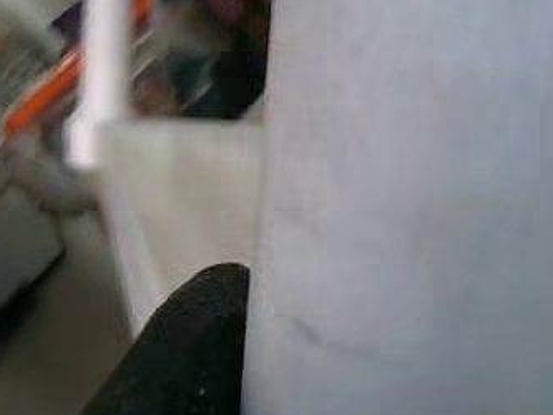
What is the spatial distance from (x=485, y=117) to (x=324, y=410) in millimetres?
29

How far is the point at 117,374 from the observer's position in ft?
0.23

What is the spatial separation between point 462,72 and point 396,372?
0.083 feet

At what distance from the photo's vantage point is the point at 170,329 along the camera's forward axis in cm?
7.4

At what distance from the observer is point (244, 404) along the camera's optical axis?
67 millimetres

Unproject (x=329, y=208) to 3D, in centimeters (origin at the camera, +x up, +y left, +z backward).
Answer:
(0.0, -0.5, -5.7)

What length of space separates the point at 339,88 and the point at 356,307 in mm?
18

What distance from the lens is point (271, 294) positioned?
63mm

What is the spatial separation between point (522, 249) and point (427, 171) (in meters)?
0.01

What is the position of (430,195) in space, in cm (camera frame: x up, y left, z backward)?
(0.1, -1.3, -5.4)

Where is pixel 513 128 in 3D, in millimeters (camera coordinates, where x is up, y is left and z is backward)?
(6, -19, -53)

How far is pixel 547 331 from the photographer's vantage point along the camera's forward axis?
0.184 feet

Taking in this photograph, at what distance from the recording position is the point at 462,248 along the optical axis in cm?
5.4

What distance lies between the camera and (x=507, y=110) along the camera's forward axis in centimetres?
5.2

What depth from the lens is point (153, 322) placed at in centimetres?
7.7

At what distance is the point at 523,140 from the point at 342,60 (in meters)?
0.02

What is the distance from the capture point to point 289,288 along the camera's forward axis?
2.40 inches
